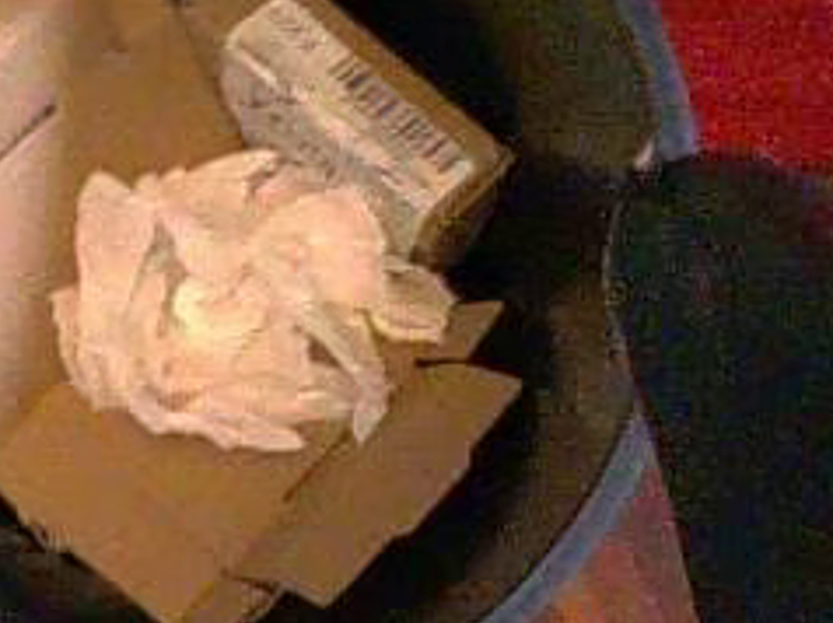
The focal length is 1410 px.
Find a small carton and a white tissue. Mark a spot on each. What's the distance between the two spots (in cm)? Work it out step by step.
Small carton: at (36, 68), depth ≈ 49.5 cm
White tissue: at (236, 288), depth ≈ 51.5 cm
Offset across the image ≈ 10.4 cm
Depth offset = 51.5 − 49.5 = 2.0 cm
Distance = √(offset across the image² + depth offset²) = √(10.4² + 2.0²) = 10.6 cm
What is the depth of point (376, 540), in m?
0.453
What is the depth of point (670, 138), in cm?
37.9
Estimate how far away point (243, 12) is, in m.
0.500
